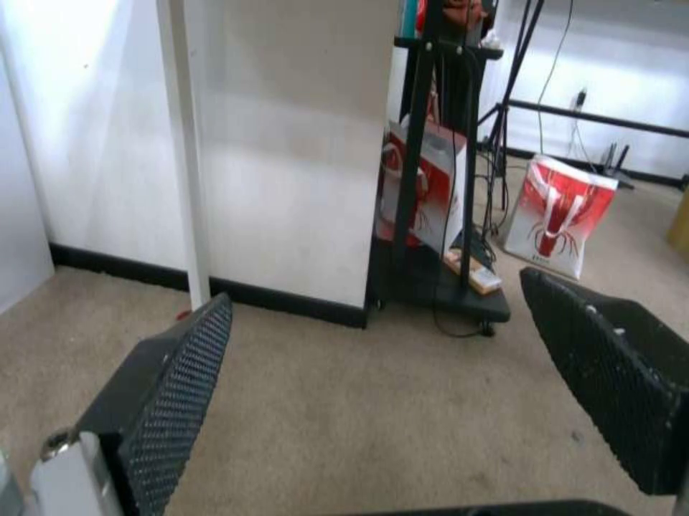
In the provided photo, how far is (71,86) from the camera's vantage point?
31.52 inches

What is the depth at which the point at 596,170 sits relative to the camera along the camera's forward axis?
8.630ft

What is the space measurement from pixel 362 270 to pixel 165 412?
2.720 feet

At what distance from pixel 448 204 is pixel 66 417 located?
3.105 feet

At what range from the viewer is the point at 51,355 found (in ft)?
2.474

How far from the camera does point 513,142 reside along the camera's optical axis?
265.6 cm

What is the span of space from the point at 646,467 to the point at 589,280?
1.543 m

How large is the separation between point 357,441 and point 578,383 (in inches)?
25.80

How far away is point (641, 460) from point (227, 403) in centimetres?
74.4

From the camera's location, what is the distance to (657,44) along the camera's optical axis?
7.686 feet

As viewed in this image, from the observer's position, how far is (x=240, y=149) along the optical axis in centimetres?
81.6

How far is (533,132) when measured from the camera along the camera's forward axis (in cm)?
260.8

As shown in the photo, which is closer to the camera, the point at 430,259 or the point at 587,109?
the point at 430,259

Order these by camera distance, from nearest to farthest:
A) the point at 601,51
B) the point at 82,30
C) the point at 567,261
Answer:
the point at 82,30
the point at 567,261
the point at 601,51

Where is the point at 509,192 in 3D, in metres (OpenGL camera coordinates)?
(0.959, 0.322, -2.047)

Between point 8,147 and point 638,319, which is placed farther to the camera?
point 8,147

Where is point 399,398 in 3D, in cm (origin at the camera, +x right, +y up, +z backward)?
(12.2, -22.8, -79.7)

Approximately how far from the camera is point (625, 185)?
2437 mm

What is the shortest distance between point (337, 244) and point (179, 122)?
0.406 metres

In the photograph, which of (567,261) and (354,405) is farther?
(567,261)

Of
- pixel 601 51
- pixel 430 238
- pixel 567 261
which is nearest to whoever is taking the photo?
pixel 430 238

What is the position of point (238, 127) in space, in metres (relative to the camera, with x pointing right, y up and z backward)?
(-0.247, 0.238, -0.799)

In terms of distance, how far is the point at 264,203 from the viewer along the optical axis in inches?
33.80
